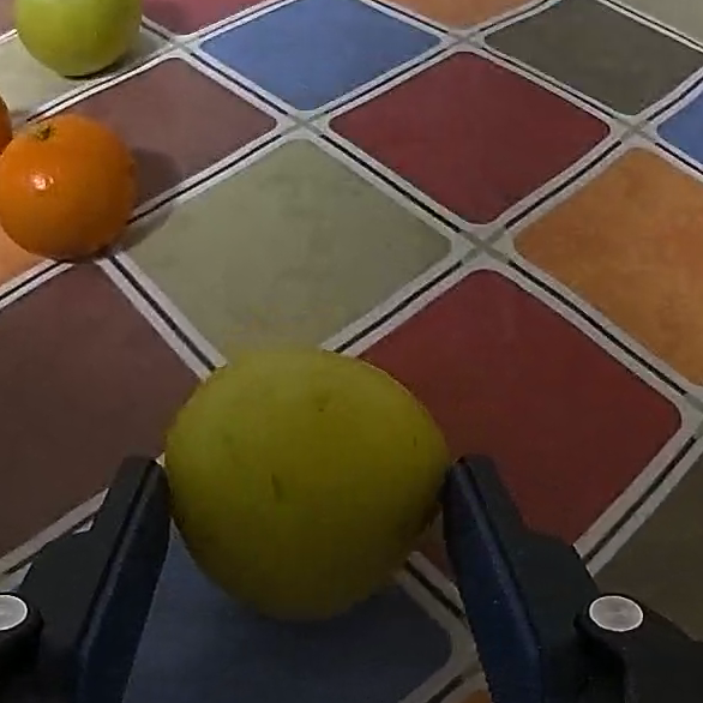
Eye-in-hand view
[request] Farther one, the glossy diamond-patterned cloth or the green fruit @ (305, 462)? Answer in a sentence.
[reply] Out of the glossy diamond-patterned cloth and the green fruit @ (305, 462), the one further from the camera is the glossy diamond-patterned cloth.
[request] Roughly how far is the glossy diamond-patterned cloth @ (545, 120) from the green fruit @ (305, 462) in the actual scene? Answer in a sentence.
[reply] In the real scene, the glossy diamond-patterned cloth @ (545, 120) and the green fruit @ (305, 462) are separated by 164 millimetres, point to point.
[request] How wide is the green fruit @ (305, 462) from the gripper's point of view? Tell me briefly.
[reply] The breadth of the green fruit @ (305, 462) is about 44 millimetres.
